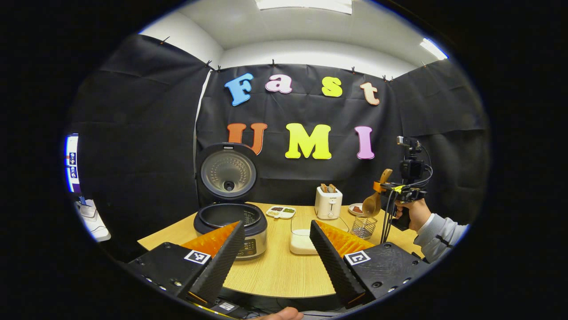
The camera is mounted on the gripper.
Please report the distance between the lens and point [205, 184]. 17.1 inches.
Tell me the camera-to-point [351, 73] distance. 37.0 inches.
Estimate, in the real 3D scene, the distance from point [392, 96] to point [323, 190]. 44.9 inches.
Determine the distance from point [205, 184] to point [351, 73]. 56.3 inches.
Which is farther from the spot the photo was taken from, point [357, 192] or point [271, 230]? Point [357, 192].
